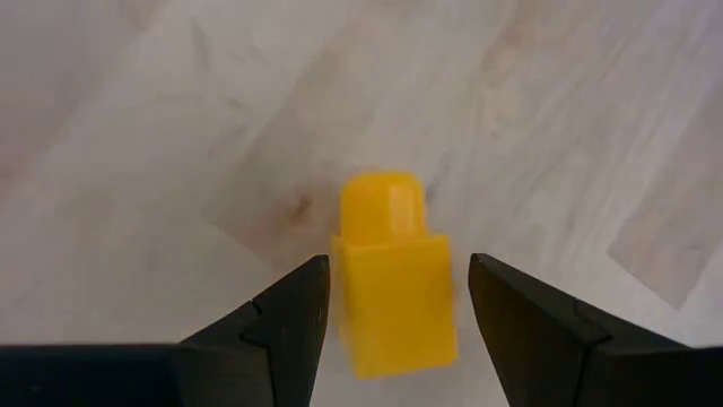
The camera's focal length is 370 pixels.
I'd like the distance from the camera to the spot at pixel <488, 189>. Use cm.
13.9
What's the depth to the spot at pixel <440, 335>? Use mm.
102
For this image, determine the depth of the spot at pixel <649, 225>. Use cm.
15.6
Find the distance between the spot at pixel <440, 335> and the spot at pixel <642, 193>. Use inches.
4.7
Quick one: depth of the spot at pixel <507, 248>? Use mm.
142
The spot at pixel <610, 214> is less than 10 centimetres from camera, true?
Nope
